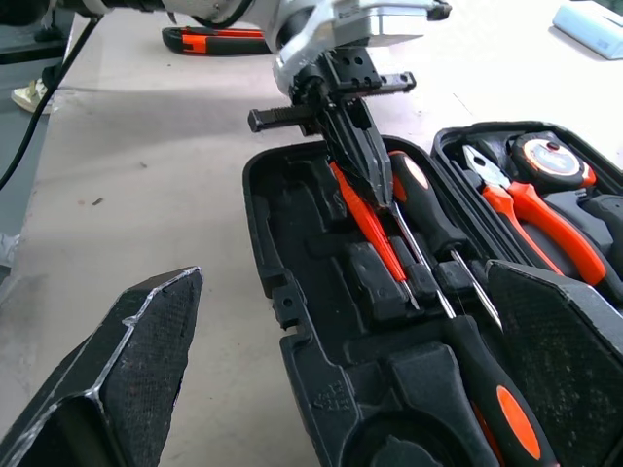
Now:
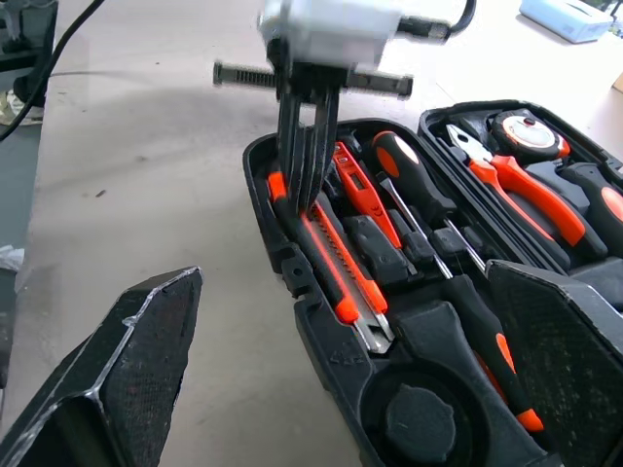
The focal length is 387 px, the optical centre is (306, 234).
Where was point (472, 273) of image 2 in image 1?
[477, 313]
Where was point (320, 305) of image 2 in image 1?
[309, 340]
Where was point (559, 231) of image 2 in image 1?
[576, 270]
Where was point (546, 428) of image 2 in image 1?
on the gripper
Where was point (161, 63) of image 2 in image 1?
[172, 65]
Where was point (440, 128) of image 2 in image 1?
[456, 149]
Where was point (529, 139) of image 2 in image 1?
[551, 166]
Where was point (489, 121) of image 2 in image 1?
[509, 143]
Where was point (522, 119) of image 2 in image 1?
[545, 142]
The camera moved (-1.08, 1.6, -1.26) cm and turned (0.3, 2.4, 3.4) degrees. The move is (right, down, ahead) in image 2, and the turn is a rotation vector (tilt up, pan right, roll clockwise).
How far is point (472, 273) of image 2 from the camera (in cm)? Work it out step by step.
Match in image 1: (477, 313)
Lens distortion: small
Without the rotation = (477, 313) rotated by (-0.3, -2.4, -3.4) degrees = (462, 304)
Parallax in y = 304 - 273 = 31 px
Pixels from centre = 304 - 234 = 70 px
Depth = (focal length · move down - pixels from centre · move ahead) / parallax = (387 · 1.6 - 70 · (-1.26)) / 31 = (619.2 - (-88.2)) / 31 = 707.4 / 31 = 22.8 cm
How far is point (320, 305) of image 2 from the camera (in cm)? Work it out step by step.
Match in image 1: (309, 340)
Lens distortion: small
Without the rotation = (309, 340) rotated by (-0.3, -2.4, -3.4) degrees = (299, 342)
Parallax in y = 342 - 305 = 37 px
Pixels from centre = 342 - 234 = 108 px
Depth = (focal length · move down - pixels from centre · move ahead) / parallax = (387 · 1.6 - 108 · (-1.26)) / 37 = (619.2 - (-136.08)) / 37 = 755.28 / 37 = 20.4 cm
